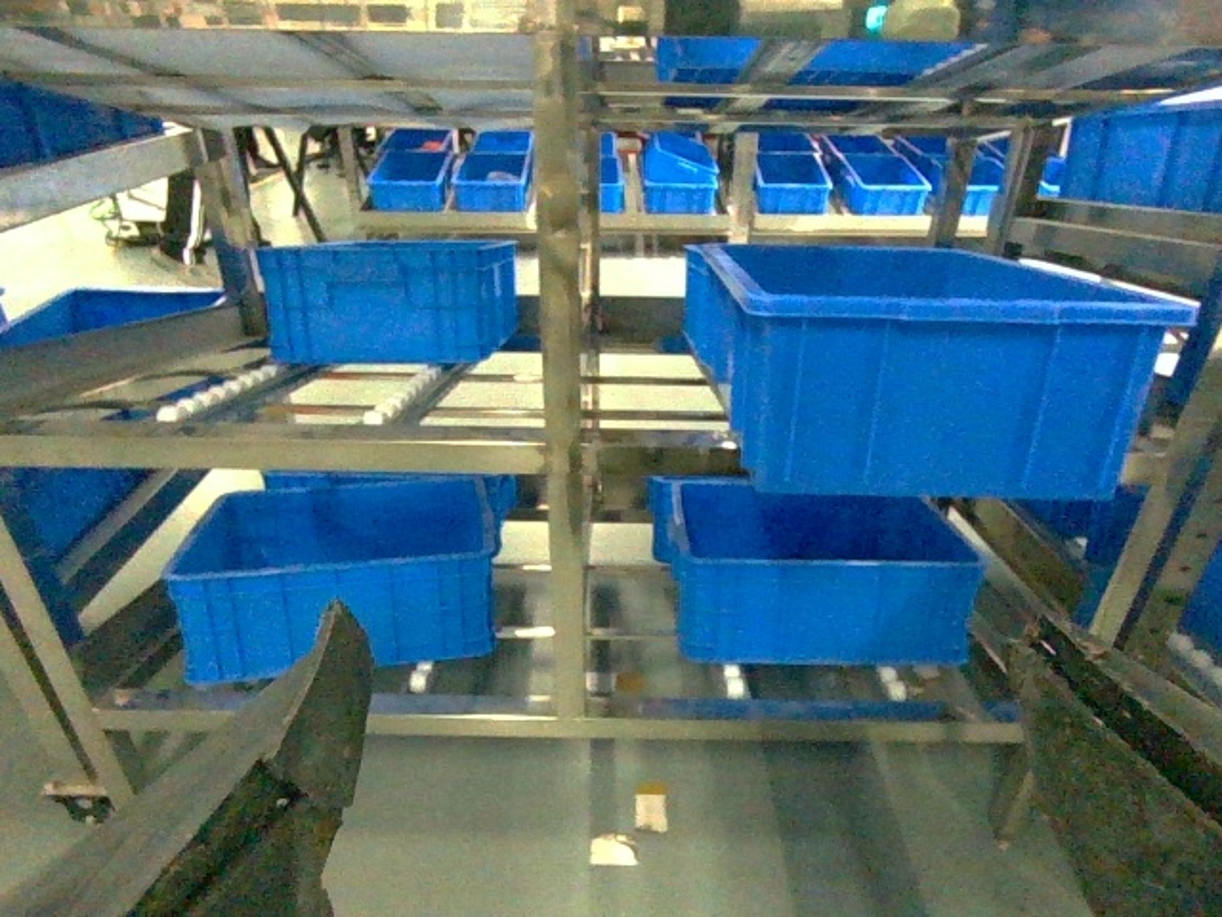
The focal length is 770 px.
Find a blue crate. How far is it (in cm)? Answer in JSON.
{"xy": [346, 300], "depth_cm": 107.9}
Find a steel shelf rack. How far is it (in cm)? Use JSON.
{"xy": [155, 56], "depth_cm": 78.4}
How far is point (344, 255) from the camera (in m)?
1.057
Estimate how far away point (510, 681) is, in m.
1.432
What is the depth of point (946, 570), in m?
1.077
